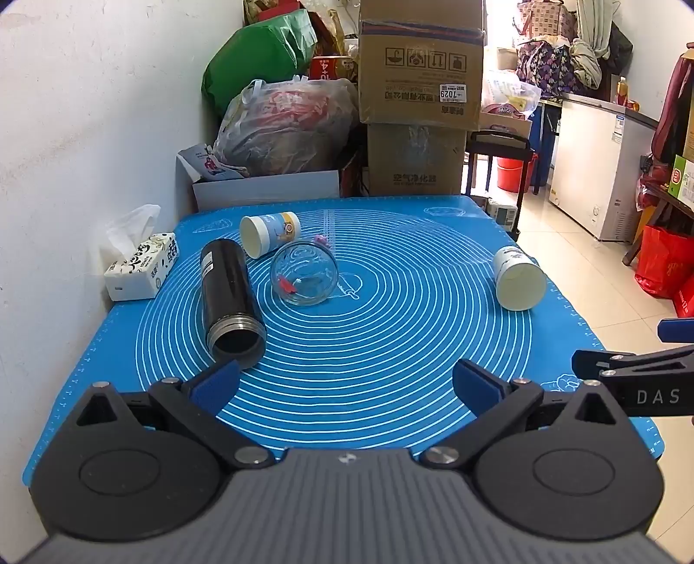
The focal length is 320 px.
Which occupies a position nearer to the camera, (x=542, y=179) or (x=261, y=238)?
(x=261, y=238)

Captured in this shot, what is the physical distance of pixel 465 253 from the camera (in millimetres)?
500

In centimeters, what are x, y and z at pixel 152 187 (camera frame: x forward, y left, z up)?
(55.3, 39.9, 19.5)

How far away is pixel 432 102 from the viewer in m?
0.575

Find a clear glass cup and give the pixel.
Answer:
(305, 273)

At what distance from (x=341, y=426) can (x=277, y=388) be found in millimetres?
75

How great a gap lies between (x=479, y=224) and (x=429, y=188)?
21.8 cm

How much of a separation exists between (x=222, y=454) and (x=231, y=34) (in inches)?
52.49

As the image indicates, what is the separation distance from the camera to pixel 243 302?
322 millimetres

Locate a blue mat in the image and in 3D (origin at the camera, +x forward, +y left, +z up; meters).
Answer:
(391, 347), at (0.340, -0.046, -0.069)

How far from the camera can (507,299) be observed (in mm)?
371

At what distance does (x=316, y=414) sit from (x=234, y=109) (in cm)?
78.1

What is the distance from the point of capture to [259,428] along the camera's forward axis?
0.260 metres

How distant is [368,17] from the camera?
47.7 centimetres

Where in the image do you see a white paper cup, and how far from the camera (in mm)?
(518, 278), 356 mm

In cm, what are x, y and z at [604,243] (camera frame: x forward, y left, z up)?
(146.9, -152.4, 23.5)

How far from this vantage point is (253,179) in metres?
0.690

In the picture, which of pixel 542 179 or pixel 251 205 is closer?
pixel 251 205

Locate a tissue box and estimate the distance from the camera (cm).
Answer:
(143, 267), 40.3 cm

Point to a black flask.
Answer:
[230,300]

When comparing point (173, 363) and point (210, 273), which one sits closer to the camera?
point (173, 363)

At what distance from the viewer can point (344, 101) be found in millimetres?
728
